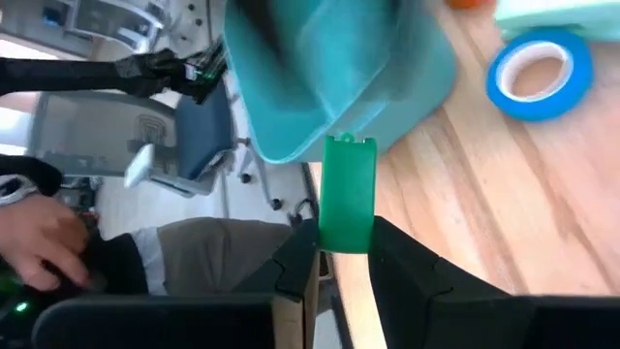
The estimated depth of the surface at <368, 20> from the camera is 37.5 cm.
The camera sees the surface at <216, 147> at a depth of 129.2 cm.
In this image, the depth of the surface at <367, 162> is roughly 10.0 cm.
